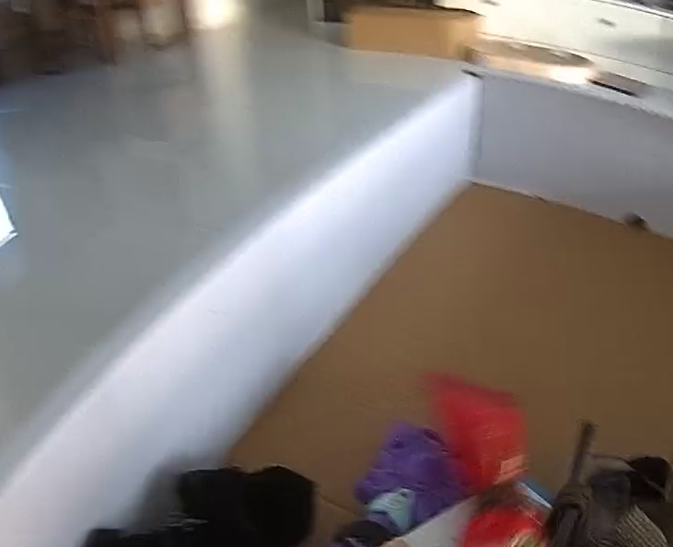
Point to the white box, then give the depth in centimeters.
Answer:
[261,283], 26.1 centimeters

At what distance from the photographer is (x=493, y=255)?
382 millimetres

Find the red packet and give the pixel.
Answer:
(483,435)

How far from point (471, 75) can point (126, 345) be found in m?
0.343

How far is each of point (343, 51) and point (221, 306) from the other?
9.872ft

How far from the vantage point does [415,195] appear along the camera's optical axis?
38.8 centimetres

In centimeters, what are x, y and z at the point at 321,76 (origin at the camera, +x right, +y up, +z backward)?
(-8.5, 94.4, -258.9)

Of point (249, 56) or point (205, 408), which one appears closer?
point (205, 408)

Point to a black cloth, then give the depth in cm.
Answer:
(226, 523), 19.9 cm

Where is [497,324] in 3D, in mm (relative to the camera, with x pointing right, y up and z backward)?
(95, -29, -324)

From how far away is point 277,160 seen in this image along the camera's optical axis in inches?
72.83

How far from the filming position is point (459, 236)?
15.86 inches

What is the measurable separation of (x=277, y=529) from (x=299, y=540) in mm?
15

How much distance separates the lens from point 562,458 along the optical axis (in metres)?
0.243

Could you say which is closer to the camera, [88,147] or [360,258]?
[360,258]

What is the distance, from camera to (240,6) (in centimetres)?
424.5

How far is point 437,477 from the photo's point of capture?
226 mm

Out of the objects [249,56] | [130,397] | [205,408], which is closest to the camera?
[130,397]

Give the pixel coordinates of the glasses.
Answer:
(557,541)

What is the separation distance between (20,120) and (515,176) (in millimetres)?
3329

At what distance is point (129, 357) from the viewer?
0.198 meters
